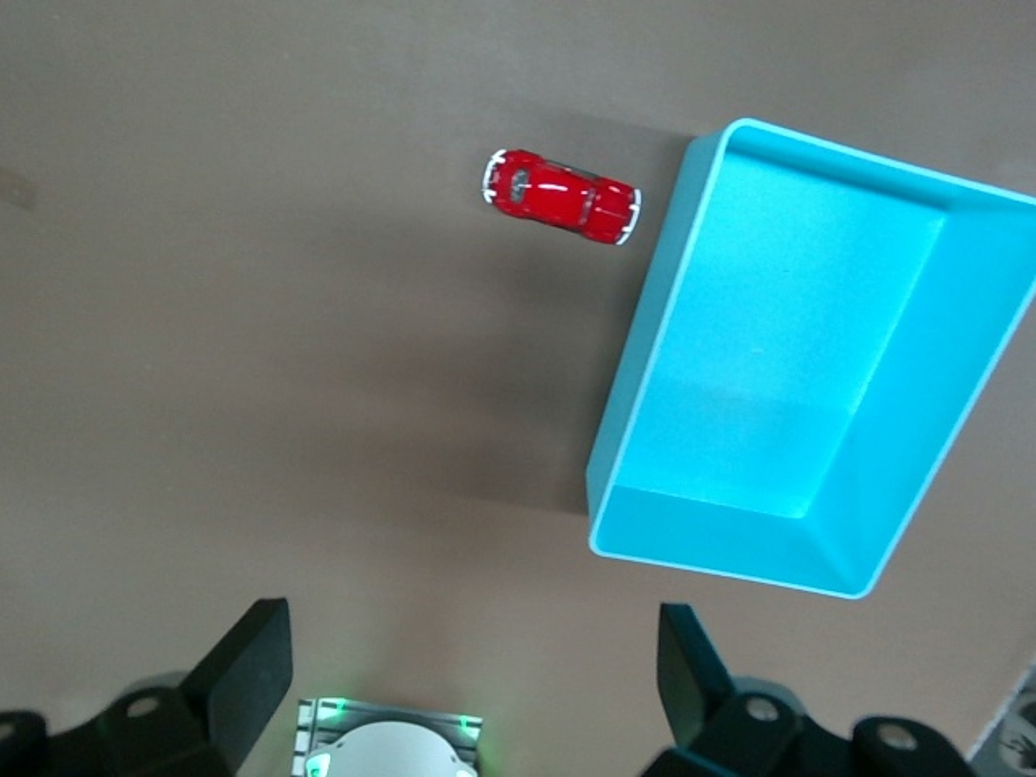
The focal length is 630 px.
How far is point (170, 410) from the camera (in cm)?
53.1
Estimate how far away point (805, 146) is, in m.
0.385
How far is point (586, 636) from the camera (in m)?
0.644
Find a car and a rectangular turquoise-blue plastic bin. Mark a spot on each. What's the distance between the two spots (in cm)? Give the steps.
Car: pixel (534, 186), depth ≈ 44.3 cm
Rectangular turquoise-blue plastic bin: pixel (836, 295), depth ≈ 51.4 cm
Gap in the image plane ≈ 25.9 cm
Depth gap = 51.4 - 44.3 = 7.1 cm
Distance = sqrt(gap in the image plane^2 + depth gap^2) = sqrt(25.9^2 + 7.1^2) = 26.9 cm
